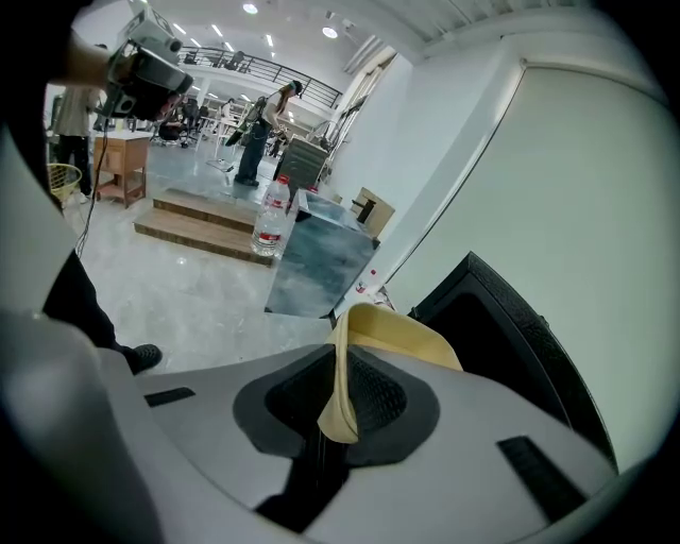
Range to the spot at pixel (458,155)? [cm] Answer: approximately 69 centimeters
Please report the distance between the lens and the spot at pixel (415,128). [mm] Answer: approximately 893 millimeters
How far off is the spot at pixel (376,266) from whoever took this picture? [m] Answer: approximately 1.09 meters
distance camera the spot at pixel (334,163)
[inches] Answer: approximately 92 inches
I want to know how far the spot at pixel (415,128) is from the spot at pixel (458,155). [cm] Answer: approximately 45 centimeters
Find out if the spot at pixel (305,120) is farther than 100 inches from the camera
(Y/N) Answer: Y
